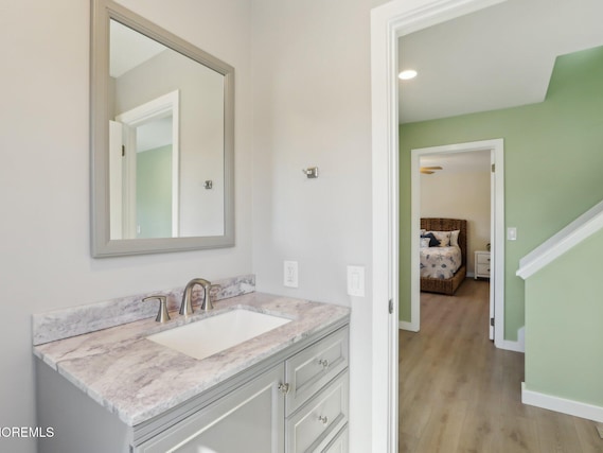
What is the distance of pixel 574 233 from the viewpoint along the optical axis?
6.88 feet

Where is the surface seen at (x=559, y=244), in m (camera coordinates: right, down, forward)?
(1.73, 0.12, 2.16)

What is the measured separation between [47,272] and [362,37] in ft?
4.79

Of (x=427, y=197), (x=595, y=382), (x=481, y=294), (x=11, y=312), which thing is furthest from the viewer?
(x=427, y=197)

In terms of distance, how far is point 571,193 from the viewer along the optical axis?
3020 millimetres

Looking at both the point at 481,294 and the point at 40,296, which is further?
the point at 481,294

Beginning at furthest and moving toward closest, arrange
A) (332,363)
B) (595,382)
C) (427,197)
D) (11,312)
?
(427,197)
(595,382)
(332,363)
(11,312)

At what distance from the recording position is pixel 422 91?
281cm

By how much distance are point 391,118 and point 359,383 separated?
3.66 feet

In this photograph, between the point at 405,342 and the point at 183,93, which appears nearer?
the point at 183,93

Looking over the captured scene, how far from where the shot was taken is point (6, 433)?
0.83 m

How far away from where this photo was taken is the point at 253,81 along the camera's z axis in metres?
1.64

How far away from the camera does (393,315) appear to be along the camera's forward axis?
4.28ft

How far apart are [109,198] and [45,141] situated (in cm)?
25

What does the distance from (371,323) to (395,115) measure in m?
0.87

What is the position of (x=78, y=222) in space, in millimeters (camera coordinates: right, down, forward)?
(-743, -14, 987)

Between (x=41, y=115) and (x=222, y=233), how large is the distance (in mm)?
807

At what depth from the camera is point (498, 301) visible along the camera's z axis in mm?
3266

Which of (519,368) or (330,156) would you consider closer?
(330,156)

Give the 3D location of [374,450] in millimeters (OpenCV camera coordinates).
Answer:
(298, 921, 1279)

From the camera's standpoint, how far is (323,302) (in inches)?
55.7

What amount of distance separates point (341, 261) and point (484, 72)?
84.4 inches

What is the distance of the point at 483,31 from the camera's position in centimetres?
192
